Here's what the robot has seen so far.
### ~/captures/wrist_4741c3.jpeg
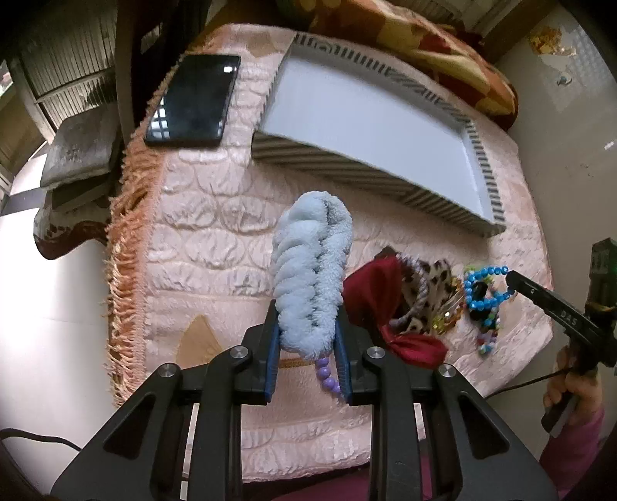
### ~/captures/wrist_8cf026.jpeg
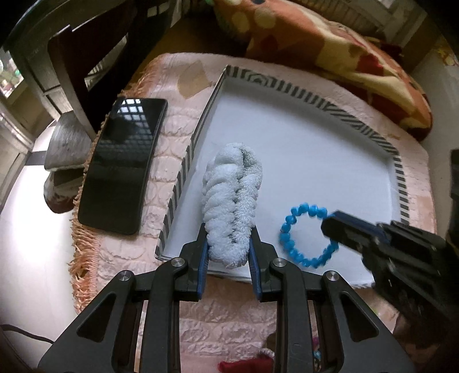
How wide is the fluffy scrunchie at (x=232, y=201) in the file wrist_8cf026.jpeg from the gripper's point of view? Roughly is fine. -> 35 mm
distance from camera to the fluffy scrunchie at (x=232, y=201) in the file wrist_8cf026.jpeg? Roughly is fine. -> 110 mm
